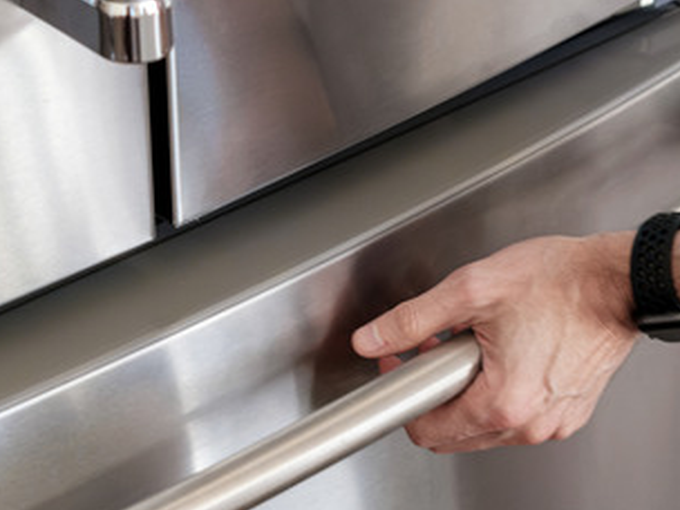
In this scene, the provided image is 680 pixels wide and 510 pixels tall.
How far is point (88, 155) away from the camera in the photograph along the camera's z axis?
0.61 meters

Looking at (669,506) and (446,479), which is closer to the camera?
(446,479)

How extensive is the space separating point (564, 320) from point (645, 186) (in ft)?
0.39

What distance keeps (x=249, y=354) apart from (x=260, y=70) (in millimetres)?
108

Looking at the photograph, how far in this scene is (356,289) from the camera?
711 millimetres

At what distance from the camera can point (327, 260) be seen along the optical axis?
2.26 feet

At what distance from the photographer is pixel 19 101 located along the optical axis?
0.58m

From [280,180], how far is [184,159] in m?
0.08

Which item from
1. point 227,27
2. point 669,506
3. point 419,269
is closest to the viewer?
point 227,27

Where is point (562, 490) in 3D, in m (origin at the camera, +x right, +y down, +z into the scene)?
(0.12, 0.12, 0.93)

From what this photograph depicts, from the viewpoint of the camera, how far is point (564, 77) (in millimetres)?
813

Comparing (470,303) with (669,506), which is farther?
(669,506)

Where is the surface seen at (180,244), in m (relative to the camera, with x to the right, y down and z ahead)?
(-0.06, 0.00, 0.69)

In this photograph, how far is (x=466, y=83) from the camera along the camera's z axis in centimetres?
74

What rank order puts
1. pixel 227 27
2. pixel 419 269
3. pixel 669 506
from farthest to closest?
pixel 669 506 > pixel 419 269 > pixel 227 27

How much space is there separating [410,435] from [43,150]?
0.25 metres

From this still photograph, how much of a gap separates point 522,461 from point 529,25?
0.24 meters

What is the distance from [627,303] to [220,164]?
0.68ft

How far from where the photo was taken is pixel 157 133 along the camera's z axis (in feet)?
2.07

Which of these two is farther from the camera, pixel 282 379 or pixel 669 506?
pixel 669 506

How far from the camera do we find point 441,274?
0.76 meters

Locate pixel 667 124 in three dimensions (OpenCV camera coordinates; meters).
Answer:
(0.15, -0.06, 0.83)

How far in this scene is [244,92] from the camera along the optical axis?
2.11 feet
